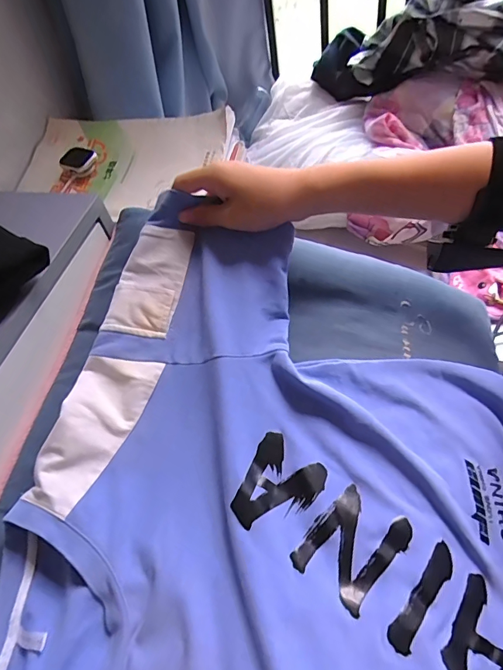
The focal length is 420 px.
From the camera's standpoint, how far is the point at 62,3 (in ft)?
1.894

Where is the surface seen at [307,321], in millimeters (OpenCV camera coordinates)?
(55, -13, 404)

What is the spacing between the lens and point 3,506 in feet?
1.177

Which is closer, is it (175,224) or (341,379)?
(341,379)

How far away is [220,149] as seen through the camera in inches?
21.92

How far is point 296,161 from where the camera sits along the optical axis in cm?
72.9

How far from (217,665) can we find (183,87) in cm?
79.7

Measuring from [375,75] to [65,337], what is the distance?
2.256 feet

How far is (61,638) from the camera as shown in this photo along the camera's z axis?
29.4cm

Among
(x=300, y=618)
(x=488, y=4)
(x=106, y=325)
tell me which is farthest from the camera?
(x=488, y=4)

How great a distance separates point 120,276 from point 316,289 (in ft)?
0.657

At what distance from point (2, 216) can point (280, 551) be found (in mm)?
458

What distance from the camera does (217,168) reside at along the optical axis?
0.377m

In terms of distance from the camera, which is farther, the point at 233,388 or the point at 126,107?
the point at 126,107

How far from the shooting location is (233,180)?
0.375 m

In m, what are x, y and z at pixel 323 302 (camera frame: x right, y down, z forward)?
(0.071, -0.032, 0.413)

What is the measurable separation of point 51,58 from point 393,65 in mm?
559

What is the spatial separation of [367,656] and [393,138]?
2.264 feet

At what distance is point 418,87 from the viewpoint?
0.709 meters

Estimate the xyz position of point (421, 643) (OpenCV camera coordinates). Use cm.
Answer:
(11.3, 20.4, 27.7)

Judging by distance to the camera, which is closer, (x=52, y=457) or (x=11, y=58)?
(x=52, y=457)

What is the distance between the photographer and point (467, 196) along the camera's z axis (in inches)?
13.66

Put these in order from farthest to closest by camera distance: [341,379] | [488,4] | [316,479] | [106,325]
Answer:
[488,4] → [106,325] → [341,379] → [316,479]
